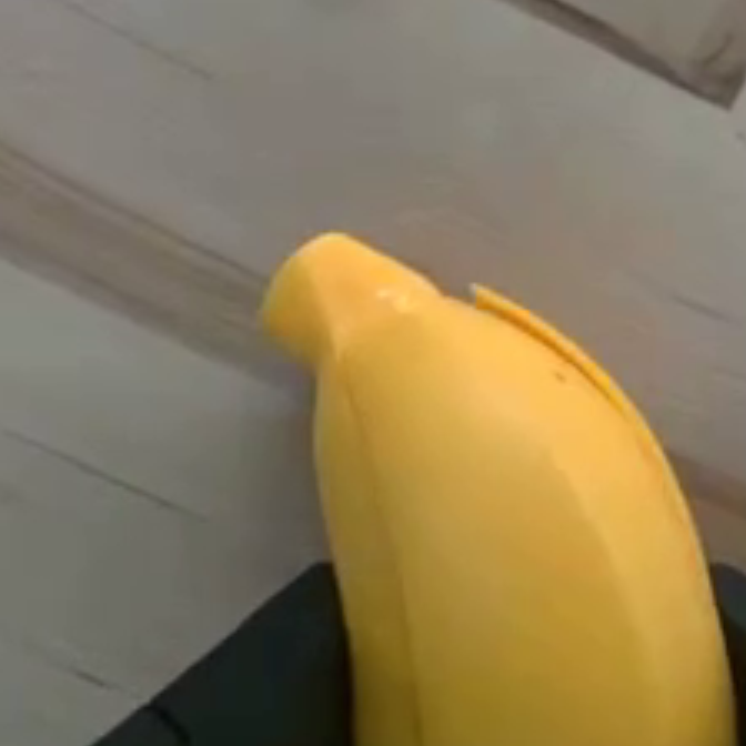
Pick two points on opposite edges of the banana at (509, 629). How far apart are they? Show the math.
Physical size ≈ 2.8 cm
Edge pixels: (352, 643), (713, 612)
Size in pixels = √((713 − 352)² + (643 − 612)²) = 362 px
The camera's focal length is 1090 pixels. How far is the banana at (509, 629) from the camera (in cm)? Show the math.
Distance from the camera = focal length × physical size ÷ size in pixels = 1090 × 2.8 ÷ 362 = 8.4 cm
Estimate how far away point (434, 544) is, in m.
0.082
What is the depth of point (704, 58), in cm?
10.7
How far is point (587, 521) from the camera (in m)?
0.080
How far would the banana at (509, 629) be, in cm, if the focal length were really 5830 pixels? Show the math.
Distance from the camera = focal length × physical size ÷ size in pixels = 5830 × 2.8 ÷ 362 = 45.1 cm
